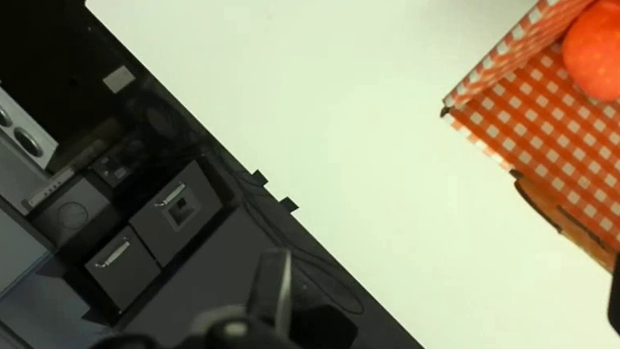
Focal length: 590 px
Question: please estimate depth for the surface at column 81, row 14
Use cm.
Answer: 242.5 cm

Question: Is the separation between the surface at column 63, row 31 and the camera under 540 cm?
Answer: yes

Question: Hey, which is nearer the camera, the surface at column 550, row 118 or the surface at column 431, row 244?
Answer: the surface at column 550, row 118

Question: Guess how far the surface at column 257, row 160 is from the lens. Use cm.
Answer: 65.2 cm

